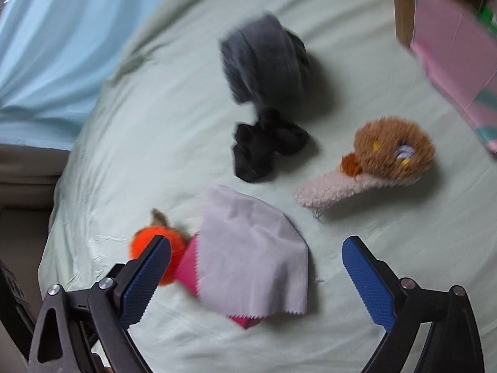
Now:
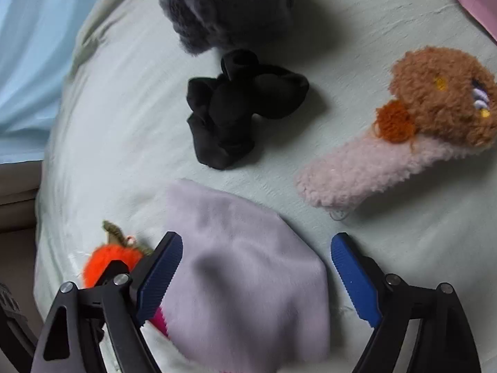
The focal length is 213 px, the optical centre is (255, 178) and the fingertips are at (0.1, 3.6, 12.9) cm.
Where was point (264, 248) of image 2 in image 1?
[271, 232]
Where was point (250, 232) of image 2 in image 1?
[263, 221]
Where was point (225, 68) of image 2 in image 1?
[260, 120]
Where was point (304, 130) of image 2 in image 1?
[303, 163]
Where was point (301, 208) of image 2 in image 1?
[296, 209]
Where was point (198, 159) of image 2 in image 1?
[235, 173]
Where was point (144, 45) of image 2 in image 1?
[194, 79]
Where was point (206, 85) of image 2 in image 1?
[248, 130]
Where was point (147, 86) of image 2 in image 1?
[198, 114]
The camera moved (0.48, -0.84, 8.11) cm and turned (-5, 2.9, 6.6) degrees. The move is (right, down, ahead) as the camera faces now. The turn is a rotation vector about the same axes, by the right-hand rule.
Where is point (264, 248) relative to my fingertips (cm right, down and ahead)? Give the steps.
Match in image 1: (271, 232)
Lens distortion: small
Corrected for the turn = (271, 232) rotated by (5, -2.9, -6.6) degrees = (265, 211)
Parallax in y = 211 - 248 = -37 px
Pixels from centre = 211 - 178 = 33 px
Depth = (focal length * move down - pixels from centre * move ahead) / parallax = (213 * (-0.84) - 33 * 8.11) / (-37) = (-178.92 - 267.63) / (-37) = -446.55 / (-37) = 12.1 cm
Right of the camera ~ 0.6 cm
Down from the camera ~ 4.1 cm
From the fingertips = (right, down, depth) - fingertips = (0.6, 4.1, 12.1) - (0.1, 3.6, 12.9) = (0.5, 0.5, -0.8) cm
Between the fingers? yes
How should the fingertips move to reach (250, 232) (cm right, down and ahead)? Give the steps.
Match in image 1: (263, 221)
Lens distortion: small
Corrected for the turn = (263, 221) rotated by (5, -2.9, -6.6) degrees = (256, 201)
Parallax in y = 201 - 232 = -31 px
Pixels from centre = 201 - 178 = 23 px
Depth = (focal length * move down - pixels from centre * move ahead) / parallax = (213 * (-0.84) - 23 * 8.11) / (-31) = (-178.92 - 186.53) / (-31) = -365.45 / (-31) = 11.8 cm
Right of the camera = (x - centre x) * depth / focal length = (250 - 255) * 11.8 / 213 = -0.3 cm
Down from the camera = (y - centre y) * depth / focal length = (232 - 178) * 11.8 / 213 = 3.0 cm
From the fingertips = (right, down, depth) - fingertips = (-0.3, 3.0, 11.8) - (0.1, 3.6, 12.9) = (-0.4, -0.6, -1.1) cm
Between the fingers? yes
